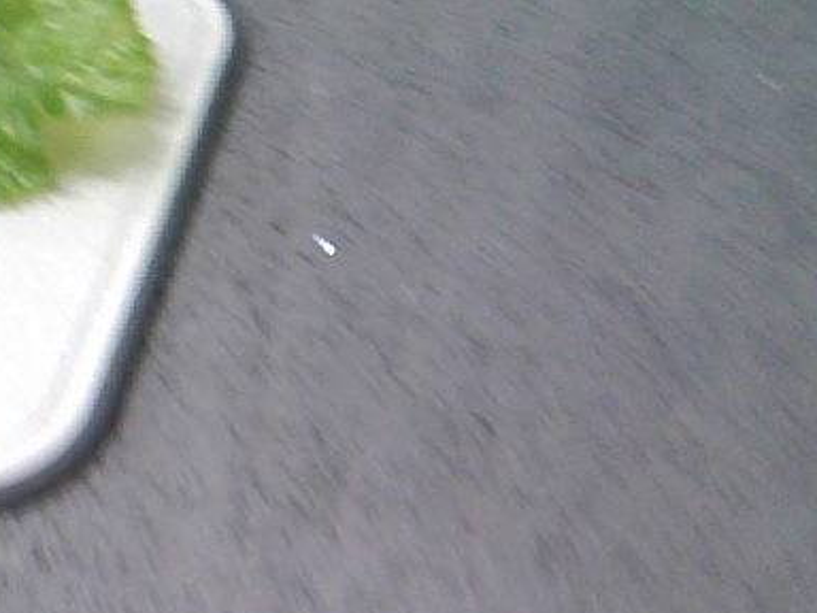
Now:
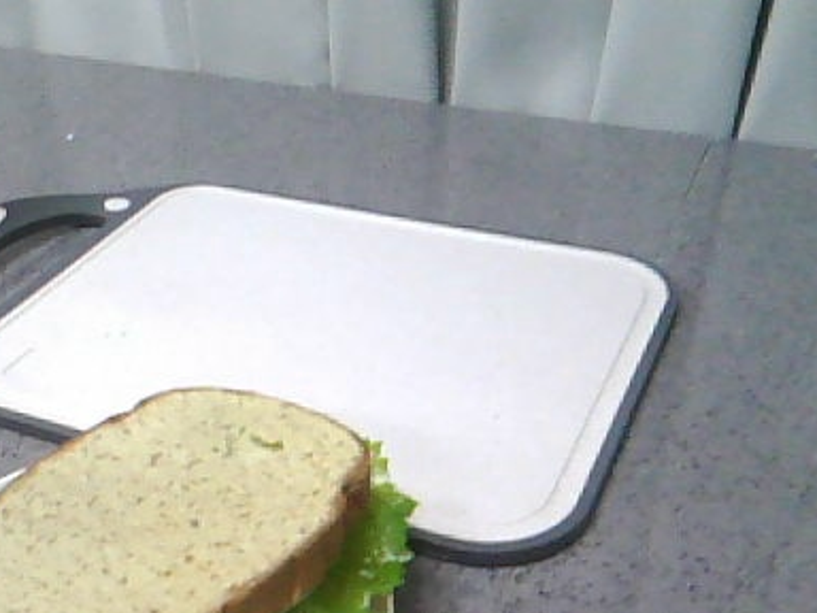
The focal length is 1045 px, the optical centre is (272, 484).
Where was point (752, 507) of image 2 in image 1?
[322, 381]
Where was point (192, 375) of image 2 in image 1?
out of view
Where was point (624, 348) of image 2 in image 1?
[167, 124]
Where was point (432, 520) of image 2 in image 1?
out of view
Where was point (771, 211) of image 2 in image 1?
out of view
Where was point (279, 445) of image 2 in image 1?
out of view
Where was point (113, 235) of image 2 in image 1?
out of view
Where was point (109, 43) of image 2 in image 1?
out of view
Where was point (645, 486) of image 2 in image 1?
[189, 357]
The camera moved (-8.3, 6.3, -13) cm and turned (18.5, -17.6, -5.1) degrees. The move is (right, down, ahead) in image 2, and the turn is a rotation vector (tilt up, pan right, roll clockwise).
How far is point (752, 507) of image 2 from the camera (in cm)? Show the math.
In image 1: (322, 381)
Lens distortion: small
Without the rotation = (322, 381) rotated by (-18.5, 17.6, 5.1) degrees = (661, 751)
Parallax in y = 751 − 507 = 244 px
Pixels from centre = 751 − 484 = 267 px
Depth = (focal length × move down − pixels from centre × move ahead) / parallax = (1045 × 6.3 − 267 × (-13)) / 244 = (6583.5 − (-3471)) / 244 = 10054.5 / 244 = 41.2 cm
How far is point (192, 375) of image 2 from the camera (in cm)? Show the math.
In image 1: out of view, so can't triangulate
Estimated depth ≈ 49.4 cm
